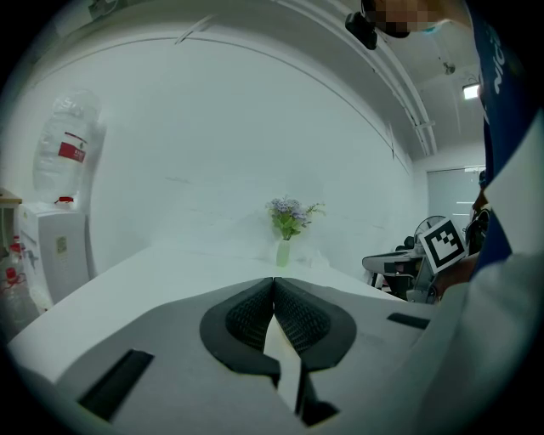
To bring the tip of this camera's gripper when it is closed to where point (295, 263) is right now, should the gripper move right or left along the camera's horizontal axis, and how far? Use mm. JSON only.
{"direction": "right", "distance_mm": 114}

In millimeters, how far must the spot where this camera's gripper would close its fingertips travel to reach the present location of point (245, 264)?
462

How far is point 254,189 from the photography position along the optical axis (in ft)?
1.989

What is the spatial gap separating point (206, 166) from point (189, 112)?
316 millimetres

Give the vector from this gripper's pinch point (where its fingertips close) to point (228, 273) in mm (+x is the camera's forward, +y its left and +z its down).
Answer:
(297, 161, 145)

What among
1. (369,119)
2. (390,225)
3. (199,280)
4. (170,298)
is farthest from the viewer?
(390,225)

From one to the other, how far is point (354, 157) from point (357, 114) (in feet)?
1.918

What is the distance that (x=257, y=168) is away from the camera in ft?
1.989

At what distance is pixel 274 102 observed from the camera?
626 millimetres

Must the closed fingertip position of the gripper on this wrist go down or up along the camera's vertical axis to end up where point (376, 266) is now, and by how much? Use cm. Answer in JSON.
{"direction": "down", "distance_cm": 4.2}

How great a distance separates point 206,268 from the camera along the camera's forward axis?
1.338ft

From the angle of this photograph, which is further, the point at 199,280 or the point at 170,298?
the point at 199,280

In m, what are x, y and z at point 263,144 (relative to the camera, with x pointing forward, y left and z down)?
(0.614, 0.046, -0.372)

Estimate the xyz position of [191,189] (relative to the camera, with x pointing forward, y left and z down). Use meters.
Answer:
(0.500, 0.353, -0.120)

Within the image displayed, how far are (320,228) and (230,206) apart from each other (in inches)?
21.56

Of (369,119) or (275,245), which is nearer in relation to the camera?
(275,245)

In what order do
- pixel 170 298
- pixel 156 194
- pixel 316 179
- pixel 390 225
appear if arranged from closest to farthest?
1. pixel 170 298
2. pixel 156 194
3. pixel 316 179
4. pixel 390 225

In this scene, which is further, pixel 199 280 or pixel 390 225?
pixel 390 225

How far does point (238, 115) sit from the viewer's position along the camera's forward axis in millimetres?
555

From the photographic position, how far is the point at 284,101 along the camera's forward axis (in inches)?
25.60

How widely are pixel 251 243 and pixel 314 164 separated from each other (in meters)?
0.590

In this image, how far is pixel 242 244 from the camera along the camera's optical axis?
1.955 ft

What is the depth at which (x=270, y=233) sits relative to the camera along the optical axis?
0.647m

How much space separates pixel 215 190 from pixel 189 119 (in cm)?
39.1

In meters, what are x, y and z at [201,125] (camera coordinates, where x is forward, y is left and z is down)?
(0.492, 0.343, -0.438)

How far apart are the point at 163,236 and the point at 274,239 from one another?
0.528m

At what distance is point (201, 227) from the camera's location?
523 mm
